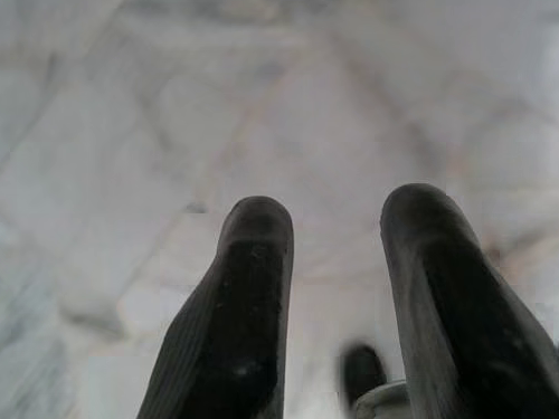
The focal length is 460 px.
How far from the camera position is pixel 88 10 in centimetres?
84.1

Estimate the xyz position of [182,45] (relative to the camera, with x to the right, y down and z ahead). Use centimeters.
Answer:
(-16.9, -28.9, 80.2)

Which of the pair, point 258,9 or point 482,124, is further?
point 258,9

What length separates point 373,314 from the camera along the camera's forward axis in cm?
65.8

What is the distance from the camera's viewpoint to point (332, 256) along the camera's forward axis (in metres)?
0.681

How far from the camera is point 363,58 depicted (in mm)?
760

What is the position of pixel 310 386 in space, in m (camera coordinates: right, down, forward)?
(0.045, 0.255, 0.661)

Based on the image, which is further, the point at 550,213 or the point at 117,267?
the point at 117,267

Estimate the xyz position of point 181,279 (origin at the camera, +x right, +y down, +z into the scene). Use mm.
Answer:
(-151, 110, 721)

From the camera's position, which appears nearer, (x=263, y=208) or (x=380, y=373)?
(x=263, y=208)

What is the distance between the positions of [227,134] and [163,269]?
0.779 ft

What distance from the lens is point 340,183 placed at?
27.45 inches

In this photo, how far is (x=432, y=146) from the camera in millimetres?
694

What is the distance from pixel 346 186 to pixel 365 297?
17.0 centimetres

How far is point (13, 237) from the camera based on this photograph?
2.634 ft

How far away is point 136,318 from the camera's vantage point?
728 mm

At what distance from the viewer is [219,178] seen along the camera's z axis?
73.1 centimetres

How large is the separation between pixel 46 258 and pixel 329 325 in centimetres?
48.0

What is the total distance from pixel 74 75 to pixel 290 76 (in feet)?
1.298

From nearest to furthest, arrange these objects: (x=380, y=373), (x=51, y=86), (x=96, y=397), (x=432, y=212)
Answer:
(x=432, y=212) → (x=380, y=373) → (x=96, y=397) → (x=51, y=86)

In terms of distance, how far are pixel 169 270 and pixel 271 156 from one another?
240mm

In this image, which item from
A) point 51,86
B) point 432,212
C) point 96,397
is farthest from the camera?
point 51,86

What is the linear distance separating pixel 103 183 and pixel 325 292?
1.360 feet
